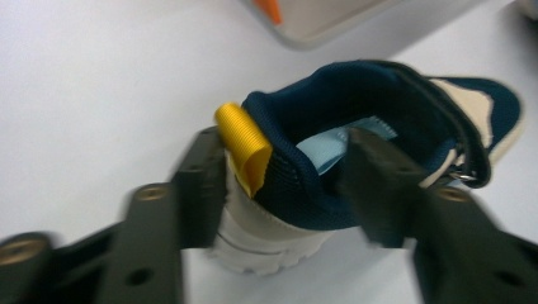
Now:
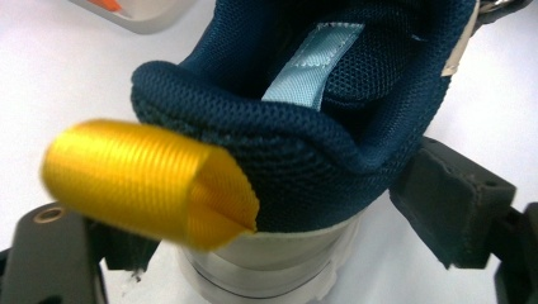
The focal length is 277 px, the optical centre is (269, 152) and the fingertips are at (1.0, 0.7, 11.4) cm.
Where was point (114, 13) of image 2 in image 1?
[275, 26]
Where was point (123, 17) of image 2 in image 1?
[278, 31]
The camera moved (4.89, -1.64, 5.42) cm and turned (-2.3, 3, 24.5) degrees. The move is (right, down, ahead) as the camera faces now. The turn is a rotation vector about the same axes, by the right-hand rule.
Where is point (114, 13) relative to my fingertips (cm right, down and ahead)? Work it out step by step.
Same point in image 1: (275, 26)
Lens distortion: small
Corrected for the turn = (275, 26) rotated by (2.3, -3, -24.5) degrees = (204, 24)
Parallax in x = 204 − 114 = 90 px
Pixels from centre = 204 − 269 = -65 px
Depth = (focal length × move right − pixels from centre × move ahead) / parallax = (277 × 4.89 − (-65) × 5.42) / 90 = (1354.53 − (-352.3)) / 90 = 1706.83 / 90 = 19.0 cm
Right of the camera ≈ -10.8 cm
Down from the camera ≈ -9.7 cm
From the fingertips = (right, down, depth) − fingertips = (-10.8, -9.7, 19.0) − (1.0, 0.7, 11.4) = (-11.8, -10.4, 7.6) cm
Between the fingers? no
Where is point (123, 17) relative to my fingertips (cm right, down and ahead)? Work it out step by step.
Same point in image 1: (278, 31)
Lens distortion: small
Corrected for the turn = (278, 31) rotated by (2.3, -3, -24.5) degrees = (209, 28)
Parallax in x = 209 − 123 = 86 px
Pixels from centre = 209 − 269 = -60 px
Depth = (focal length × move right − pixels from centre × move ahead) / parallax = (277 × 4.89 − (-60) × 5.42) / 86 = (1354.53 − (-325.2)) / 86 = 1679.73 / 86 = 19.5 cm
Right of the camera ≈ -10.4 cm
Down from the camera ≈ -9.7 cm
From the fingertips = (right, down, depth) − fingertips = (-10.4, -9.7, 19.5) − (1.0, 0.7, 11.4) = (-11.4, -10.4, 8.1) cm
Between the fingers? no
